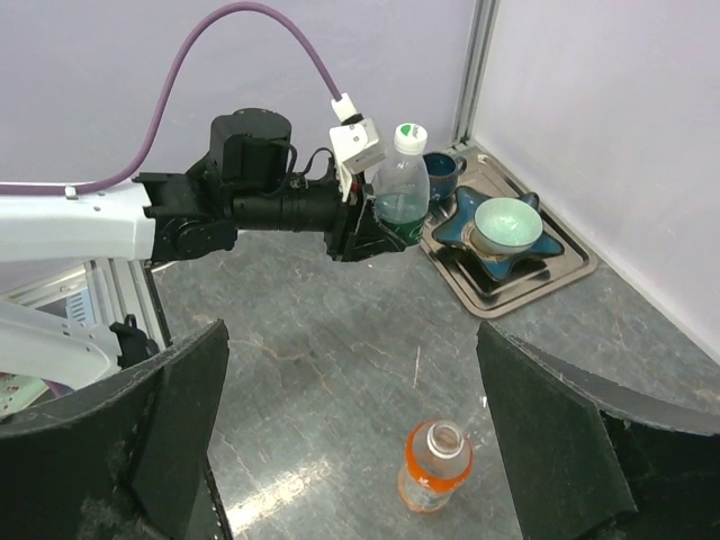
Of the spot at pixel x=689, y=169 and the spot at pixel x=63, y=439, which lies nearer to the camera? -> spot at pixel x=63, y=439
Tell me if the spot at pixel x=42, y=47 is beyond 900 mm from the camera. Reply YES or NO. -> NO
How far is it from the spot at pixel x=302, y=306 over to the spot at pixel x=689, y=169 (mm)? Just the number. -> 591
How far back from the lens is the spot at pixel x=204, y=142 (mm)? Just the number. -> 722
